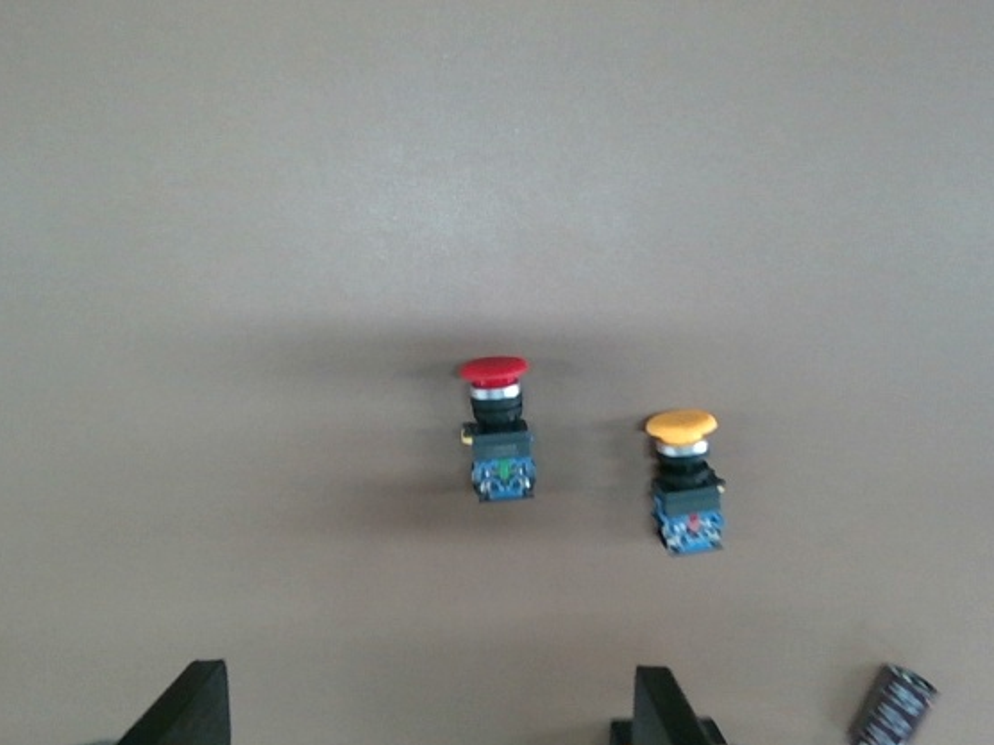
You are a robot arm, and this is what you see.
For alignment with the dark cylinder seen at (898, 701), the direction of travel is right.
For alignment with the yellow-capped button seen at (683, 427), the direction of travel is right.
Per the wrist feed, pointing the jaws at the yellow-capped button seen at (683, 427) needs a move up.
The forward distance from the fingertips along the approach axis to the yellow-capped button seen at (683, 427) is 9.0 inches.
In the gripper's forward direction, the gap from the tips to the dark cylinder seen at (898, 701) measures 10.1 inches.
